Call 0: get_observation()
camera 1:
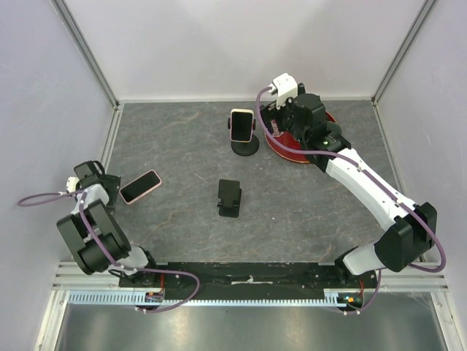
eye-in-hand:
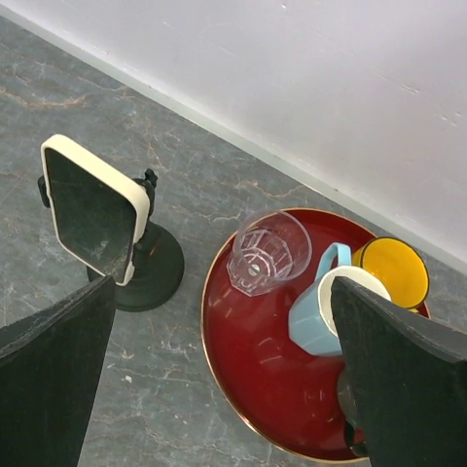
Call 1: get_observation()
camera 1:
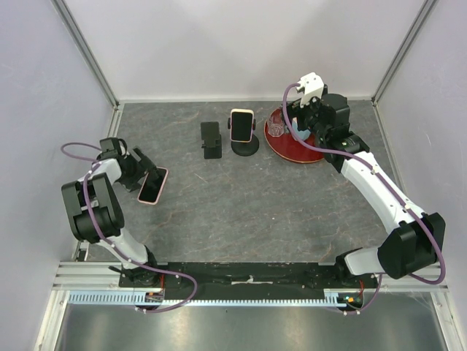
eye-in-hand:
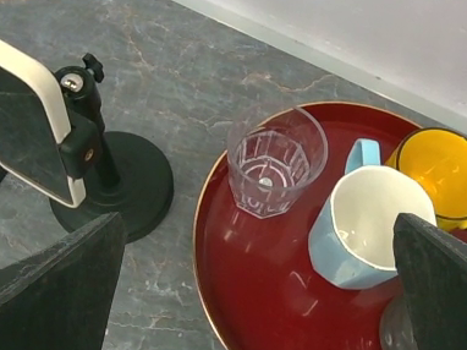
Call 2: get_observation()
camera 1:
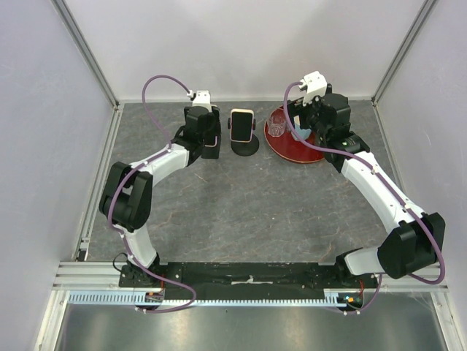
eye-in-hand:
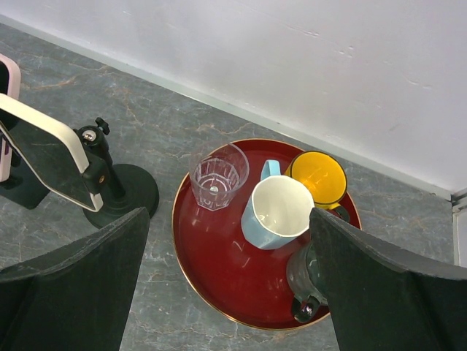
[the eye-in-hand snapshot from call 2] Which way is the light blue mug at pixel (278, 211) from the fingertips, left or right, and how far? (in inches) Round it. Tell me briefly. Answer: 3in right, roughly.
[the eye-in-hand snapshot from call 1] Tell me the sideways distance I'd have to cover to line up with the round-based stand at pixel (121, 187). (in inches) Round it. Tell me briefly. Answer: Probably 5in left.
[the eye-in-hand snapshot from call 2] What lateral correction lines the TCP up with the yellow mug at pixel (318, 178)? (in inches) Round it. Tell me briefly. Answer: Approximately 6in right.
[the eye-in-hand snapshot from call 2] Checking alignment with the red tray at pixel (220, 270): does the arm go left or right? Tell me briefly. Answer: Should be left.
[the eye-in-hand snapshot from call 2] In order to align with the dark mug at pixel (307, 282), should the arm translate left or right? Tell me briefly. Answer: Confirmed: right.
